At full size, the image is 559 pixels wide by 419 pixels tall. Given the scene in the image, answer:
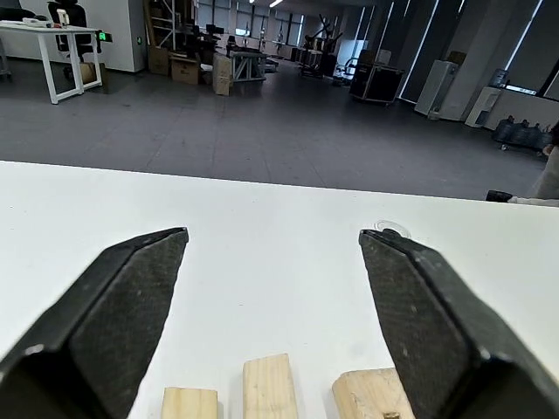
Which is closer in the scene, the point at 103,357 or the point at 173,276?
the point at 103,357

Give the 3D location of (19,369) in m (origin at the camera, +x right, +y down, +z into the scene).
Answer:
(-0.045, 0.025, 0.045)

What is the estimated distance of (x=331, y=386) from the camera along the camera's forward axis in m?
0.216

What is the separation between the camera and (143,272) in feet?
0.229

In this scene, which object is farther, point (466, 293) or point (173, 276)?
point (173, 276)

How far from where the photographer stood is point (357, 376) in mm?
199

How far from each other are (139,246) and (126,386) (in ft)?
0.112

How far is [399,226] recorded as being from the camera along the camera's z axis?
1.407 feet

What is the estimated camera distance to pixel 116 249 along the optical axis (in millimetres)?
70

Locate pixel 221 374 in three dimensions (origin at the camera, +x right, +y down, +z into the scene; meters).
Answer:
(-0.045, 0.117, 0.205)

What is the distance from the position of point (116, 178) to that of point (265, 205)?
0.226 meters

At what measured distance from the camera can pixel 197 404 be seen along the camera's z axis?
164mm

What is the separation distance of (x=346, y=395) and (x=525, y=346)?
0.174 m

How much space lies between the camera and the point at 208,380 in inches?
7.89

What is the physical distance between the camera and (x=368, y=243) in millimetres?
89

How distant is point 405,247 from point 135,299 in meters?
0.071

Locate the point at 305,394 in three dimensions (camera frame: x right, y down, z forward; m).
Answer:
(0.020, 0.134, 0.207)

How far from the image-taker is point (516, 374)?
4.8cm

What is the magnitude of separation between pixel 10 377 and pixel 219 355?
0.191 meters

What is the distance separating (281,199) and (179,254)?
34.5 centimetres
